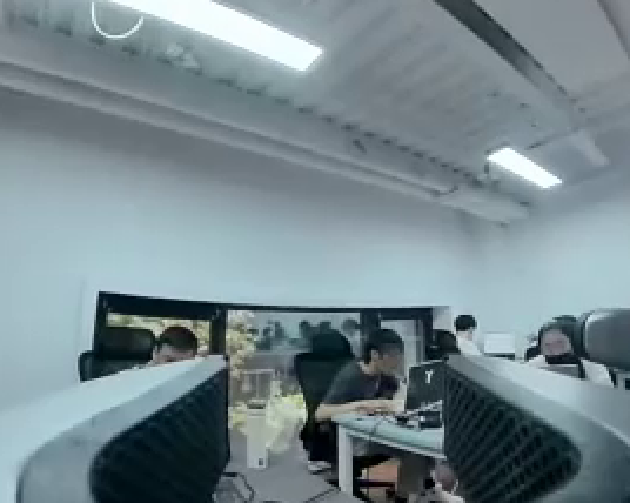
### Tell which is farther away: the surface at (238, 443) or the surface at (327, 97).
The surface at (327, 97) is farther.

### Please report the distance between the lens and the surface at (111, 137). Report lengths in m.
About 2.22 m from the camera.

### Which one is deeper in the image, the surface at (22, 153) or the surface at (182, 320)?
The surface at (182, 320) is the farther one.

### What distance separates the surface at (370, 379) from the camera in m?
2.03 m from the camera.

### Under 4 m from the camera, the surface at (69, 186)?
yes

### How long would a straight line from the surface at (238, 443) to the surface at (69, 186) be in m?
1.88 m

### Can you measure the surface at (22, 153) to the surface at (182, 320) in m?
I get 1.59 m.

